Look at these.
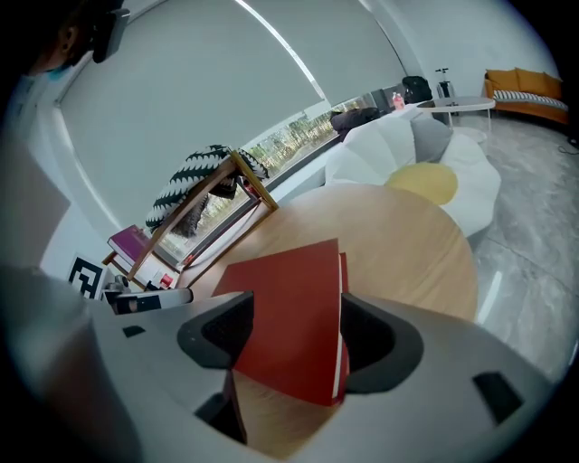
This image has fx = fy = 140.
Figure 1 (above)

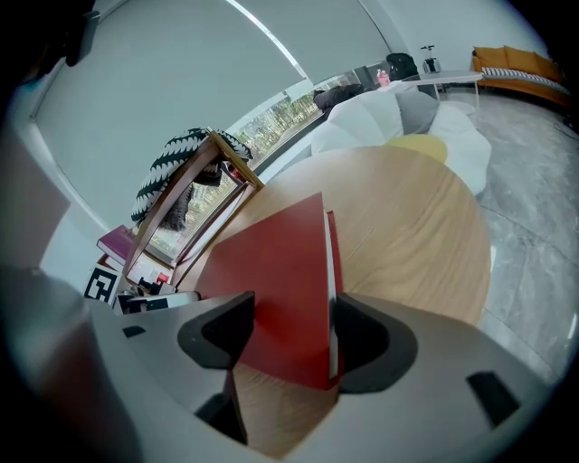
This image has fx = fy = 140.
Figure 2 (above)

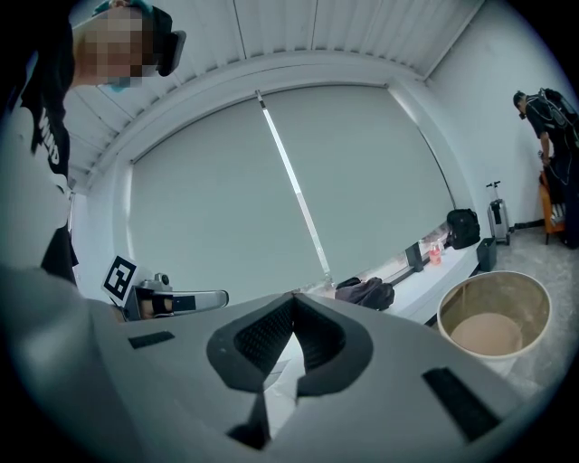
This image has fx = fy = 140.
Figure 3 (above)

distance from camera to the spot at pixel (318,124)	1036 millimeters
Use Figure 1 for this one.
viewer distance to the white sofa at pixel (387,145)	629 millimeters
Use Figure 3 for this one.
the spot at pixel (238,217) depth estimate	934 millimeters
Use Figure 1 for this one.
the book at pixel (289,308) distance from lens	137 millimeters
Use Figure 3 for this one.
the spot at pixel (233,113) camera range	1046 millimeters
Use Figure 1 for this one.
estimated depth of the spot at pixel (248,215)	710 millimeters
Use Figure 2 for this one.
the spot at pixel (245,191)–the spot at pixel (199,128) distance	344 millimeters
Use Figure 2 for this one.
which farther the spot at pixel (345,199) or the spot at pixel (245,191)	The spot at pixel (245,191)
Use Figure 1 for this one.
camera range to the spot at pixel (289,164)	1052 millimeters
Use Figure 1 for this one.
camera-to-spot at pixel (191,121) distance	579 millimeters
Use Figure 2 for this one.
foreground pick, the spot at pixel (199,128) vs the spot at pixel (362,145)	The spot at pixel (199,128)
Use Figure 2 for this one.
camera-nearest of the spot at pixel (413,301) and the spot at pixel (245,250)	The spot at pixel (413,301)
